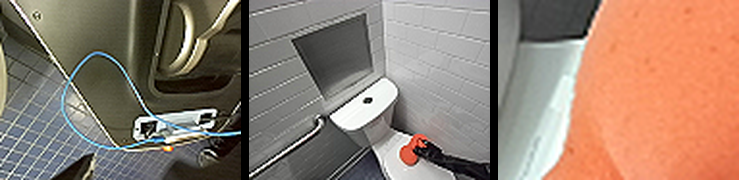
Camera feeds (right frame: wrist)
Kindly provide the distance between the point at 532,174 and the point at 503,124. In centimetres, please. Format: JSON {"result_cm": 6.9}
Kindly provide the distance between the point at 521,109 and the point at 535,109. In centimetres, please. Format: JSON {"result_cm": 2.1}
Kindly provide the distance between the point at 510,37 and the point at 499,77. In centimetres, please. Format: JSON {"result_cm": 4.5}
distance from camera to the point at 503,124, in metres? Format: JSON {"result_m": 0.340}
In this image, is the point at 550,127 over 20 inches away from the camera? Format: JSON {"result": false}
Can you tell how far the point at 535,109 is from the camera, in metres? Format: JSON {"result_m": 0.320}
